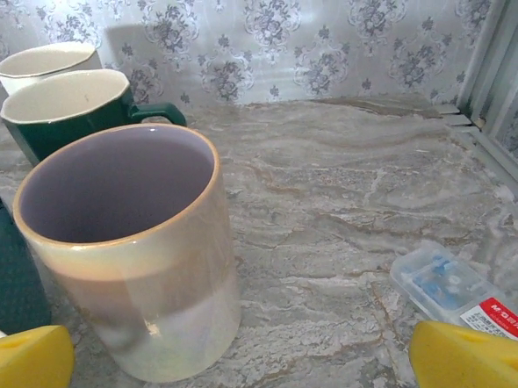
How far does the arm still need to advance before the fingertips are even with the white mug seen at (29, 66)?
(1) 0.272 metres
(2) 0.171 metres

(1) 0.272 metres

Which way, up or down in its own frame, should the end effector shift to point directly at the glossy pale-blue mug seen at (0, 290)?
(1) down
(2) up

(1) down

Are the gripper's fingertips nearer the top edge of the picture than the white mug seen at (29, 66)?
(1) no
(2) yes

(1) no

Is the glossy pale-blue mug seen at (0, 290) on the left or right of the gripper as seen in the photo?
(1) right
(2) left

(2) left

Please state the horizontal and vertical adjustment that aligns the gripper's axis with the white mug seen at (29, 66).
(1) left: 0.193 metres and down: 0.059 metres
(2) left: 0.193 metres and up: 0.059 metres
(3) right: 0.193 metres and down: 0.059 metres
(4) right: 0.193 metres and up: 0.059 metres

(2) left: 0.193 metres and up: 0.059 metres

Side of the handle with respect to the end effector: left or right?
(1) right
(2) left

(2) left

